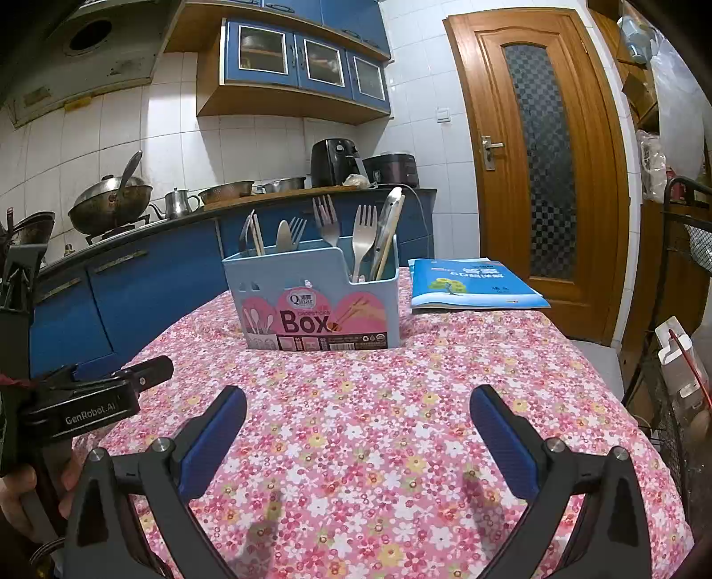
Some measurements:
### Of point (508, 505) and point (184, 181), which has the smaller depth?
point (508, 505)

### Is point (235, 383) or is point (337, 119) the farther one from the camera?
point (337, 119)

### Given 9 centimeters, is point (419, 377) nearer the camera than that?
no

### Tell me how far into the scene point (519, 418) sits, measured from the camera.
7.6 centimeters

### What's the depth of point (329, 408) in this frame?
19.7 centimeters

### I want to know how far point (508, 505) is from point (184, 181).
133.1 centimeters

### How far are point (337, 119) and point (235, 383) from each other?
169.8 centimeters

